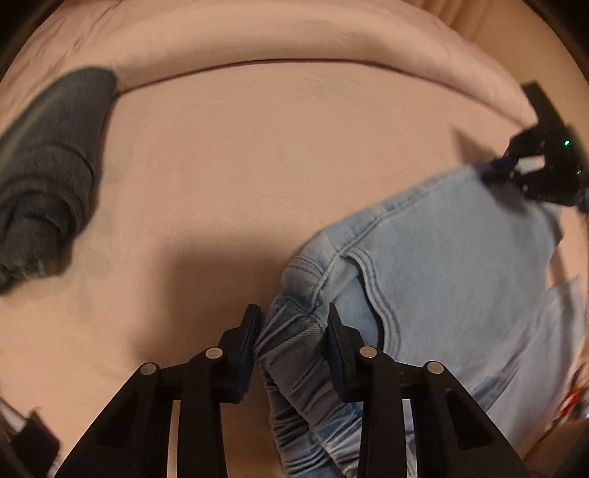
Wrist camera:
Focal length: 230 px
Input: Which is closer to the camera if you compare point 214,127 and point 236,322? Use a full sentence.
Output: Looking at point 214,127 and point 236,322, the camera sits closer to point 236,322.
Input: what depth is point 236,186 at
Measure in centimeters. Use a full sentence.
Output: Looking through the camera, point 236,186 is about 15.1 centimeters away.
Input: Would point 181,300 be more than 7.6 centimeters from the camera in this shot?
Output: Yes.
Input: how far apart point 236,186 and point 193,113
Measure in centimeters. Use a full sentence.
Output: From point 236,186 to point 193,113 it is 10.2 centimeters.
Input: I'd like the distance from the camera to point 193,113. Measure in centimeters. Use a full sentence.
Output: Judging by eye, point 193,113 is 16.8 centimeters from the camera.
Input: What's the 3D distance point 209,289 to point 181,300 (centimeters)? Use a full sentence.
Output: Going straight from point 209,289 to point 181,300 covers 1.9 centimeters.
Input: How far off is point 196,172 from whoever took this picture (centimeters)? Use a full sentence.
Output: Point 196,172 appears at a camera distance of 15.1 centimeters.
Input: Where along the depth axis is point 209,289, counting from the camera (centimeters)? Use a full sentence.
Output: The z-distance from the camera to point 209,289 is 12.9 centimeters.
